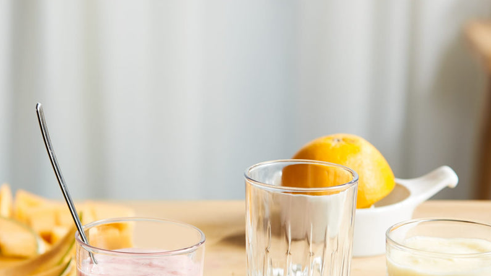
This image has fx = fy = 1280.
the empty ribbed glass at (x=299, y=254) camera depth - 0.90 m
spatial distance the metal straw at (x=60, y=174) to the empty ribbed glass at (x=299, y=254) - 0.22 m
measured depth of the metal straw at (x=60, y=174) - 0.74 m
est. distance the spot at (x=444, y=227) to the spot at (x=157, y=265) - 0.27 m
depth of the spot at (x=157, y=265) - 0.72 m
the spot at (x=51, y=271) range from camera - 0.95 m
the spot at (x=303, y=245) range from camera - 0.89 m
